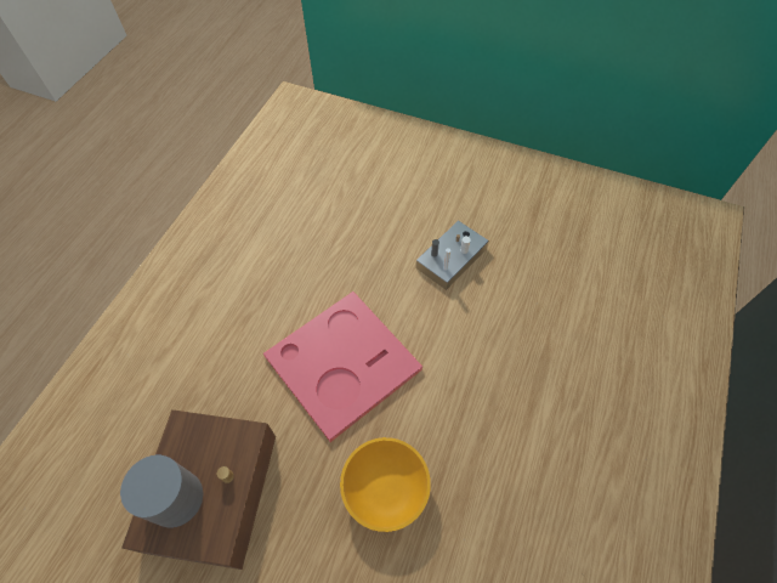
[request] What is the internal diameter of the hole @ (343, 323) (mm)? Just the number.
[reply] 36
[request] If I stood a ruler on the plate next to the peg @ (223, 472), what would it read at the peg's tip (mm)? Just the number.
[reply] 17
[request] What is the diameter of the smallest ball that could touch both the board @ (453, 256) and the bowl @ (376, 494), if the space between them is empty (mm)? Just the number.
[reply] 197
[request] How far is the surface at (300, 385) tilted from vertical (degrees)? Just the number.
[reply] 90
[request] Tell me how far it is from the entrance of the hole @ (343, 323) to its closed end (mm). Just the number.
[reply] 3
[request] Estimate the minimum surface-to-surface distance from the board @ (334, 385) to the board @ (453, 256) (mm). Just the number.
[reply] 83
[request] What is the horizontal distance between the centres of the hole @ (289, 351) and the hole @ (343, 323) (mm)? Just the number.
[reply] 68
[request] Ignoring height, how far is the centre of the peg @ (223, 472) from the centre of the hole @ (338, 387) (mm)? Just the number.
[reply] 137
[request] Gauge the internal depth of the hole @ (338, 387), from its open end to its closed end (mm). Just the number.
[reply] 5
